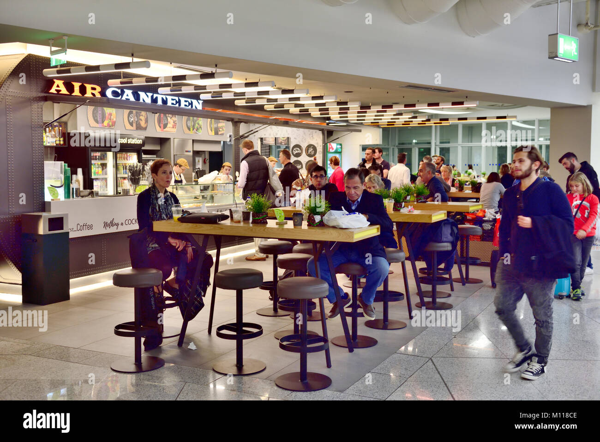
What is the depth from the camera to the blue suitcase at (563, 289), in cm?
648.4
